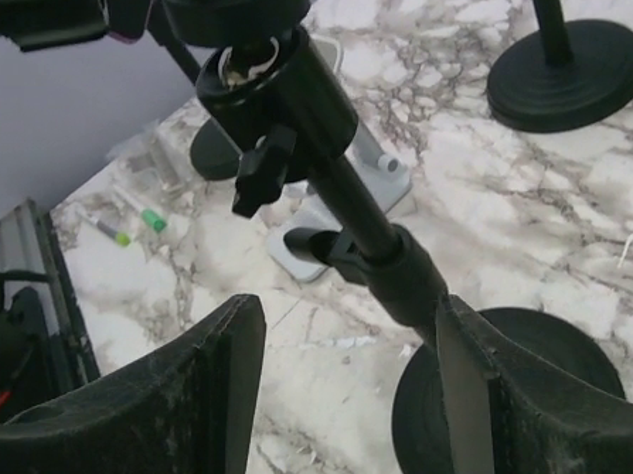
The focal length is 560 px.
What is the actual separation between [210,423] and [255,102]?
6.2 centimetres

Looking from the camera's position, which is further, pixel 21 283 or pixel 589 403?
pixel 21 283

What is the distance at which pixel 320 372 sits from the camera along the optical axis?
1.101ft

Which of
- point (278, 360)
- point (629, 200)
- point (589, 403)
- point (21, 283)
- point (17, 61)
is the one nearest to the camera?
point (589, 403)

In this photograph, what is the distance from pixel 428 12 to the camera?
55.2 cm

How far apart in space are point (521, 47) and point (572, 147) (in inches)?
4.32

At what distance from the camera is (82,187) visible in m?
0.669

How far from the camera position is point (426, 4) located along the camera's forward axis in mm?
564

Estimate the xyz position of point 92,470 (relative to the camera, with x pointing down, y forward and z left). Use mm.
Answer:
(25, 61, 24)

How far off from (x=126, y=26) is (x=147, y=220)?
0.190 meters

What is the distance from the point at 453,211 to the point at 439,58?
0.624ft

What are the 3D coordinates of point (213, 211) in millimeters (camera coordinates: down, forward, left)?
(-23, 504, 91)

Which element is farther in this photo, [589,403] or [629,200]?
[629,200]

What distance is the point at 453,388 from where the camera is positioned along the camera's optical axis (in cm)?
11.6

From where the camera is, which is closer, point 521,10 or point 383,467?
point 383,467

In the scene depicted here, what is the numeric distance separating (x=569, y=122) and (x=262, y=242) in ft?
0.792

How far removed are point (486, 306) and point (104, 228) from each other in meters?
0.408

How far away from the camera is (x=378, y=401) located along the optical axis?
30.4 cm

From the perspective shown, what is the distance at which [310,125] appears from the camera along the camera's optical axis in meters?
0.121

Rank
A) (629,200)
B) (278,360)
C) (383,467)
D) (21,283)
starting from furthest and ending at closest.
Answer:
(21,283) > (278,360) > (629,200) > (383,467)

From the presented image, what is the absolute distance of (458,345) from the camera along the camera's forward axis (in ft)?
0.356

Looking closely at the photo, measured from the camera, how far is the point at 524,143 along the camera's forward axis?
0.373 meters

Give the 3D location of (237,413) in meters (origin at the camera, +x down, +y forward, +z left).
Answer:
(0.038, 0.120, 0.017)
